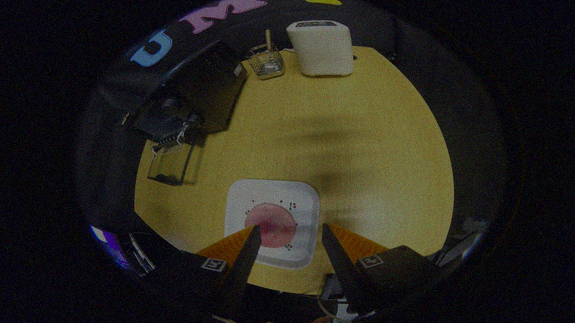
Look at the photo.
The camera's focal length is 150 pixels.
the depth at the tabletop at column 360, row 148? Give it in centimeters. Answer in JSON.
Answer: {"estimate_cm": 21.3}
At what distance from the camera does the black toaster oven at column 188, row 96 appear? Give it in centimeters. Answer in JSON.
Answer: {"estimate_cm": 17.7}
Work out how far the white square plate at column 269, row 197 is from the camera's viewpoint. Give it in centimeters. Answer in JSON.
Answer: {"estimate_cm": 23.6}
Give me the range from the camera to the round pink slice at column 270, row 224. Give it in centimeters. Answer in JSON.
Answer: {"estimate_cm": 21.0}
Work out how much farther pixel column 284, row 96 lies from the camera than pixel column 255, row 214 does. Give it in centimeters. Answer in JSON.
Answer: {"estimate_cm": 6.8}
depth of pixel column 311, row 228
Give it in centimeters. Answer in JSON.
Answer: {"estimate_cm": 20.0}
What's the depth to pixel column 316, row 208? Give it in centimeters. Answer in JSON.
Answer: {"estimate_cm": 20.5}
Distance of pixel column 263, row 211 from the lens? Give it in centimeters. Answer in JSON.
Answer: {"estimate_cm": 22.4}
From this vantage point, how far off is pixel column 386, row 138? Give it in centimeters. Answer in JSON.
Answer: {"estimate_cm": 20.2}
